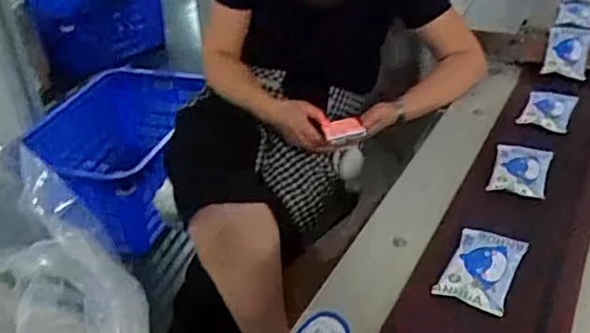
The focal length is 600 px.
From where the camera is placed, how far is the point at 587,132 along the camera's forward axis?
1039mm

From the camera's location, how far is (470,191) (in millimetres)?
922

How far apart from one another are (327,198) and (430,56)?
432mm

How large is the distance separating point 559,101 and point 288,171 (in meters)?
0.54

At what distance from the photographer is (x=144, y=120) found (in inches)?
97.98

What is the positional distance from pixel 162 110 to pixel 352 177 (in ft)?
4.17

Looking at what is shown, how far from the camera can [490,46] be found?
1267mm

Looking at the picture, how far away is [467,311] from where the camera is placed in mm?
763

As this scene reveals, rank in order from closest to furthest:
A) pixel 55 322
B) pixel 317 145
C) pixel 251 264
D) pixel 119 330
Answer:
pixel 119 330, pixel 55 322, pixel 251 264, pixel 317 145

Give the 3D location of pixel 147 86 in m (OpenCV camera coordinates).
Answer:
(-0.583, -0.317, 2.392)

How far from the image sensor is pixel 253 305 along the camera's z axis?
1.14 metres

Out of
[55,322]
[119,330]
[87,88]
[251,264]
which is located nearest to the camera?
[119,330]

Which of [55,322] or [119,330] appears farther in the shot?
[55,322]

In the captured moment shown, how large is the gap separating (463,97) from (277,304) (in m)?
0.53

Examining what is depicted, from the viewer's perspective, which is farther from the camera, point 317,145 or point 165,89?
point 165,89

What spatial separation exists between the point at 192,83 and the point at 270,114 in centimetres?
116.9

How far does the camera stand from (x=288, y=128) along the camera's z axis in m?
1.20

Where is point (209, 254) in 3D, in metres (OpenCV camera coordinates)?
(-0.150, 0.154, 1.057)

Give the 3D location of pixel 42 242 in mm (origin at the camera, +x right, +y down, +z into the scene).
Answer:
(-387, 116, 931)

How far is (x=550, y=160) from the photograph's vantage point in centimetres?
97.0

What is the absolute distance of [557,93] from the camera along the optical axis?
1148 millimetres

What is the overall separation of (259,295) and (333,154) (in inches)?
12.64

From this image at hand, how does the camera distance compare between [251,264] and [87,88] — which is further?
[87,88]
